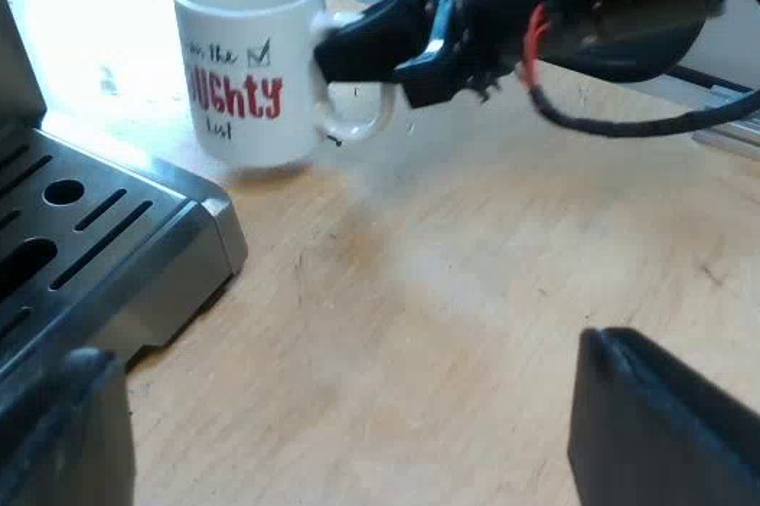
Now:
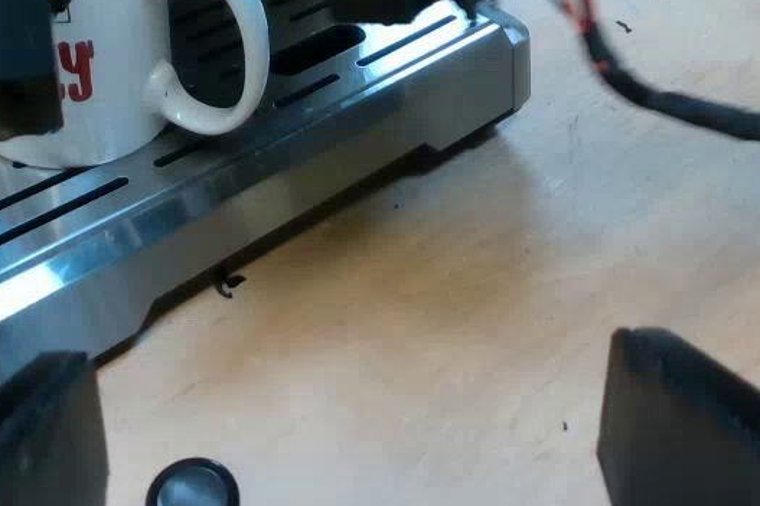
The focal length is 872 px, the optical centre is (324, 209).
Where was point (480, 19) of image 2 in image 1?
[180, 198]
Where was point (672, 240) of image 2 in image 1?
[403, 373]
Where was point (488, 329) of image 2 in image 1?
out of view
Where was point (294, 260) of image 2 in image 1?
out of view
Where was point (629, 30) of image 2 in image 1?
[340, 144]
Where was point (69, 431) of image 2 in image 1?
on the gripper
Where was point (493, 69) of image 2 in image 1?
[200, 247]
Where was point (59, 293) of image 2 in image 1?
out of view
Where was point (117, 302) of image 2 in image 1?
out of view
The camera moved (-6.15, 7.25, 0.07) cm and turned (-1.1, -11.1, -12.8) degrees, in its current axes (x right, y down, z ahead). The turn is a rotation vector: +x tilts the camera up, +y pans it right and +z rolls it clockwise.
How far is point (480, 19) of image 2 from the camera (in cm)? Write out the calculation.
Match in image 1: (180, 198)
Lens distortion: small
With the camera's turn undone = (180, 198) rotated by (1.1, 11.1, 12.8) degrees = (357, 169)
Disparity in y = 169 - 19 = 150 px
Pixels from centre = 169 - 209 = -40 px
Depth = (focal length * move down - pixels from centre * move ahead) / disparity = (872 * 7.25 - (-40) * 0.07) / 150 = (6322 - (-2.8)) / 150 = 6324.8 / 150 = 42.2 cm
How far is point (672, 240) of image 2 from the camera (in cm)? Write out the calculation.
Match in image 1: (403, 373)
Lens distortion: small
With the camera's turn undone = (403, 373) rotated by (1.1, 11.1, 12.8) degrees = (538, 394)
Disparity in y = 394 - 240 = 154 px
Pixels from centre = 394 - 209 = 185 px
Depth = (focal length * move down - pixels from centre * move ahead) / disparity = (872 * 7.25 - 185 * 0.07) / 154 = (6322 - 12.95) / 154 = 6309.05 / 154 = 41.0 cm
